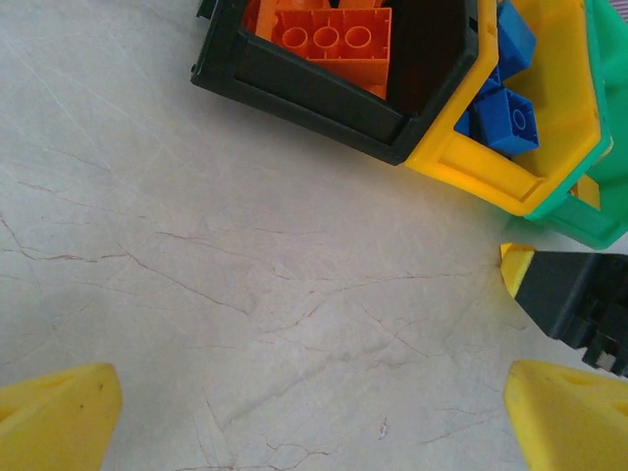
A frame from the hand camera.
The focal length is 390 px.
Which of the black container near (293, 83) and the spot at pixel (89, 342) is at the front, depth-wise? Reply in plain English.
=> Between the black container near (293, 83) and the spot at pixel (89, 342), the lens is nearest to the spot at pixel (89, 342).
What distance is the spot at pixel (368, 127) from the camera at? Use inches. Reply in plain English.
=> The estimated depth of the spot at pixel (368, 127) from the camera is 7.9 in.
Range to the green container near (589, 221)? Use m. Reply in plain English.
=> The z-distance from the camera to the green container near (589, 221) is 0.306 m.
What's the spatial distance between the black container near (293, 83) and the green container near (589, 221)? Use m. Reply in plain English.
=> distance from the black container near (293, 83) to the green container near (589, 221) is roughly 0.272 m
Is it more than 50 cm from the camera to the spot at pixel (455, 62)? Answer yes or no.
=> no
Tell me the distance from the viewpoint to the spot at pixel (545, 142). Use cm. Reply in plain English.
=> Along the camera's viewing axis, the spot at pixel (545, 142) is 27.1 cm out.
